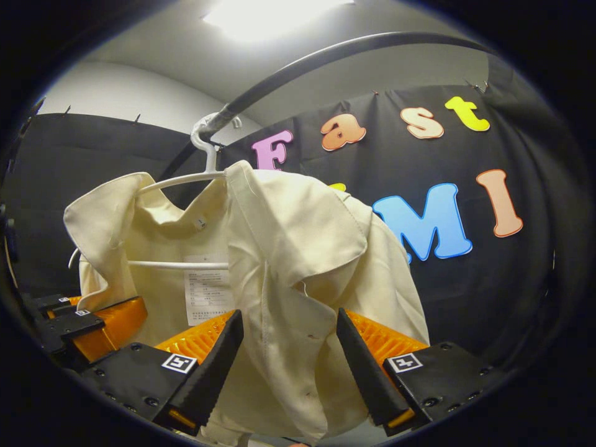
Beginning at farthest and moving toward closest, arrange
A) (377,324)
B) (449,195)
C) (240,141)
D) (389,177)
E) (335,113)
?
(240,141) → (335,113) → (389,177) → (449,195) → (377,324)

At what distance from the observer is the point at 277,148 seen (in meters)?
1.045

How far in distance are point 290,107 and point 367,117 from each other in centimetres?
189.2

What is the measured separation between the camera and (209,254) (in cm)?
19.8

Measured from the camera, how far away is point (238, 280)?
160mm

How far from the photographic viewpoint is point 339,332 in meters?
0.131

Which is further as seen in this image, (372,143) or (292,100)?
(292,100)

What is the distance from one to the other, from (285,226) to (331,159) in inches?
32.39

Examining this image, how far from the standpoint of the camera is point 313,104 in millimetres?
2218

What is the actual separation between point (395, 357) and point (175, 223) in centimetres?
24.2

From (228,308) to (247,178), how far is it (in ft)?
0.480

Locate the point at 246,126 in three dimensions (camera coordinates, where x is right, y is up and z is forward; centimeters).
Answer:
(-69.1, 152.8, 238.4)

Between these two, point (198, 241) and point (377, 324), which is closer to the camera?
point (377, 324)

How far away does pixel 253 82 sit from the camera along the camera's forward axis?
1.756 meters

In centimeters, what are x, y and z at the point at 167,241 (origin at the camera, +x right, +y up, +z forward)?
(-15.7, -2.3, 20.3)

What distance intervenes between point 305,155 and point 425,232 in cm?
68.8

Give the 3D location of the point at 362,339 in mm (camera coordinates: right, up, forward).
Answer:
(39, -76, 94)

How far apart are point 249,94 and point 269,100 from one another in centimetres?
259.3

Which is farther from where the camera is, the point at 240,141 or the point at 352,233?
the point at 240,141

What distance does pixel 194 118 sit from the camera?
1.778 metres

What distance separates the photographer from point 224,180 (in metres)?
0.189

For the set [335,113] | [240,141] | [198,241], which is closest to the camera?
[198,241]

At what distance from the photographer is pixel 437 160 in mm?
644
